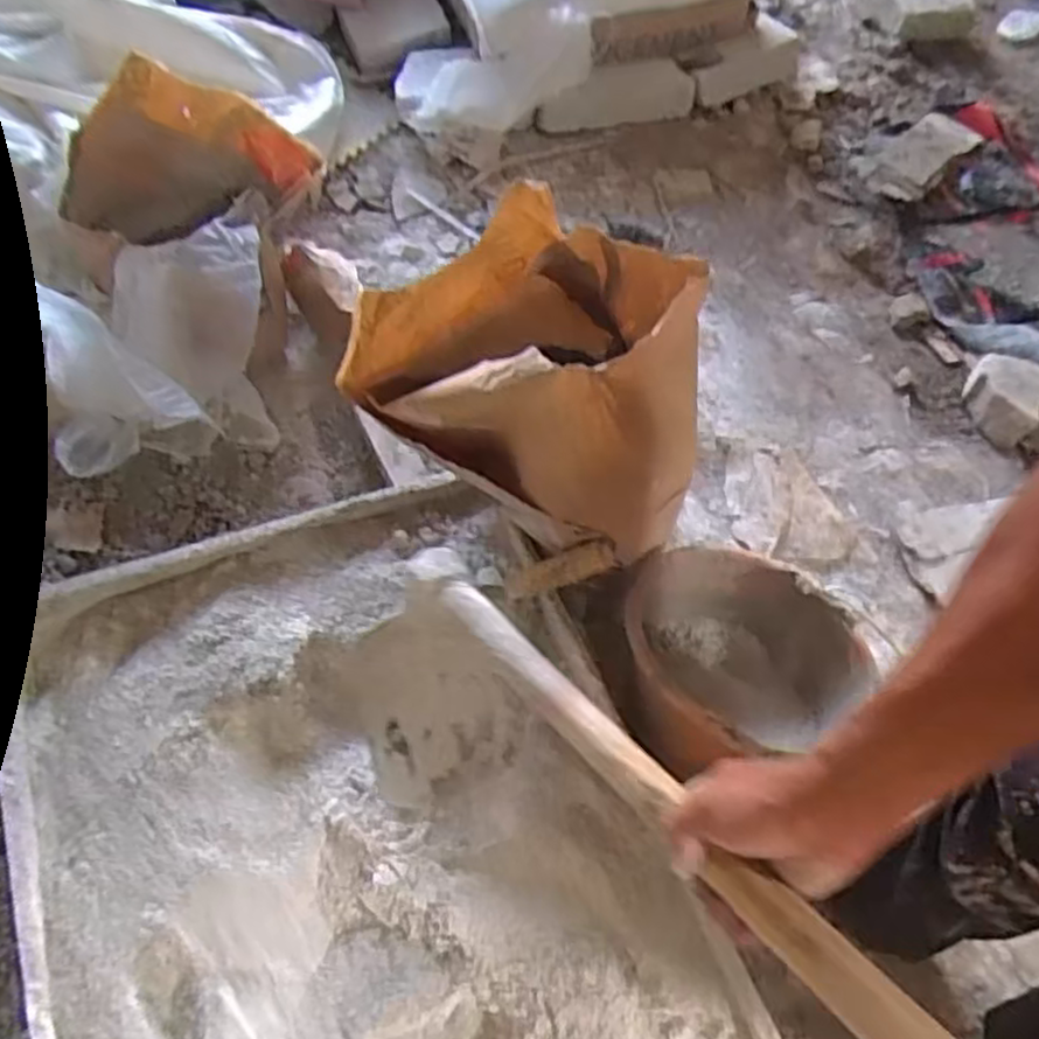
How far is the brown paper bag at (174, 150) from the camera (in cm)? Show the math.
Edges: (97, 101), (314, 185)
Physical span ≈ 34.5 cm
Span in pixels = √((314 - 97)² + (185 - 101)²) = 233 px
Focal length ≈ 850 px
Depth = focal length · physical span / span in pixels = 850 · 34.5 / 233 = 125.9 cm
